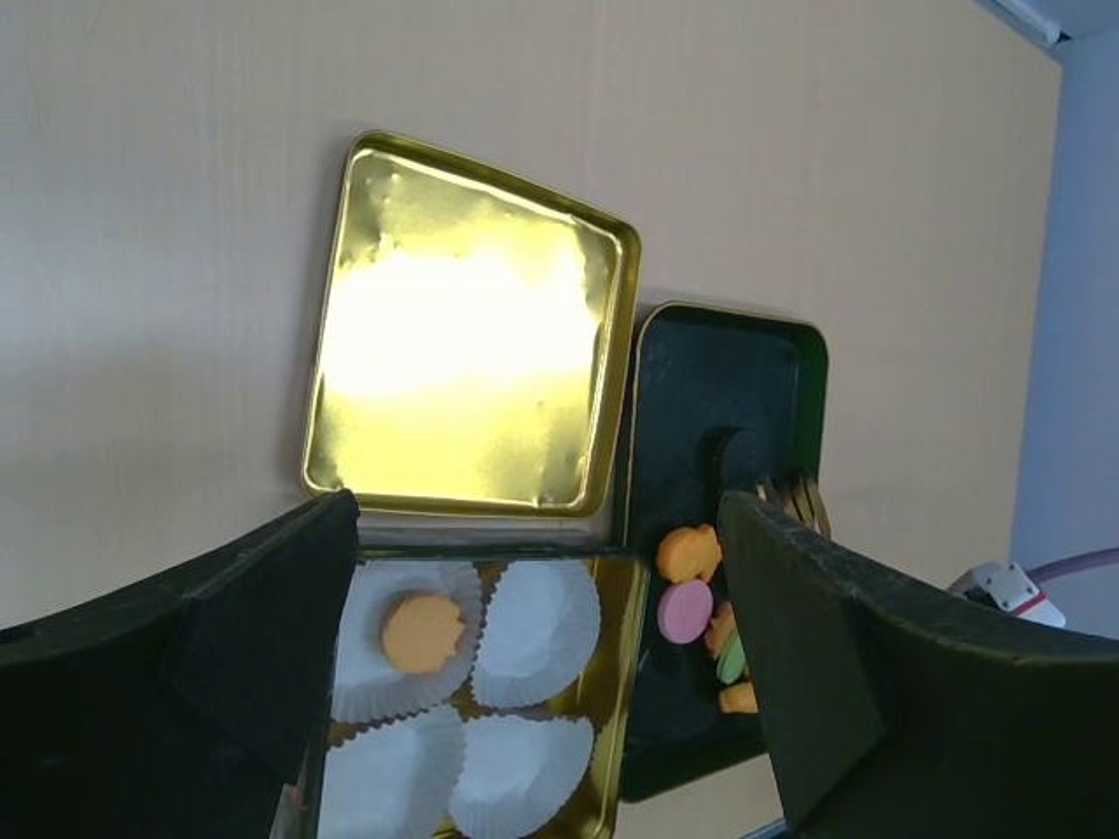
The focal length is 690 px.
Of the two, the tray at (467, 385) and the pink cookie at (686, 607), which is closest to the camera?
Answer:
tray
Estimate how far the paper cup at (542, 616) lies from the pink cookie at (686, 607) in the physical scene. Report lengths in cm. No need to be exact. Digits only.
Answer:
12
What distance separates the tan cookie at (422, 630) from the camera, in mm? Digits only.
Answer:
337
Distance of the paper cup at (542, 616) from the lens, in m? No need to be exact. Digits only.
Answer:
0.38
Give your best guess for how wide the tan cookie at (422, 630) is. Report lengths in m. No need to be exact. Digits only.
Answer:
0.04
